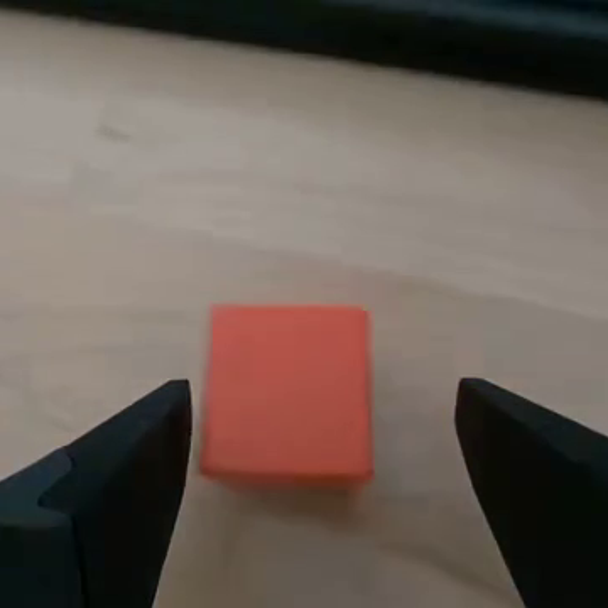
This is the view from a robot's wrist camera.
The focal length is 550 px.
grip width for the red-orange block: 29 millimetres
